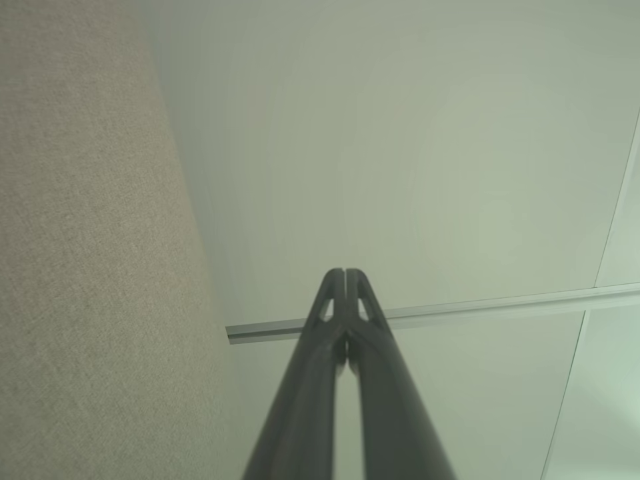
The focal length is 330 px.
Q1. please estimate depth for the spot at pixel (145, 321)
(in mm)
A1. It's roughly 273 mm from the lens.

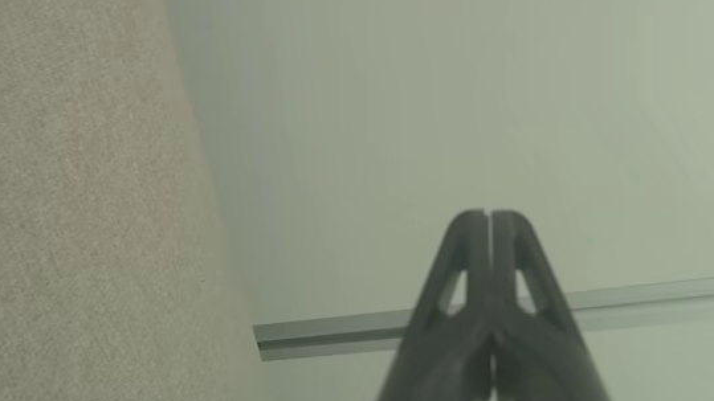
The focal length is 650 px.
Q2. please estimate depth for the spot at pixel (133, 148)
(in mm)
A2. It's roughly 343 mm from the lens.

